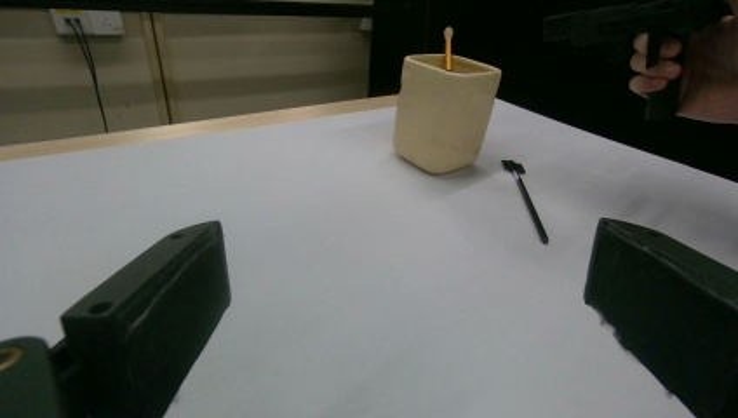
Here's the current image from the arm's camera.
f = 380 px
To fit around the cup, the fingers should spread 10cm.
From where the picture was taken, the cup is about 37cm away.
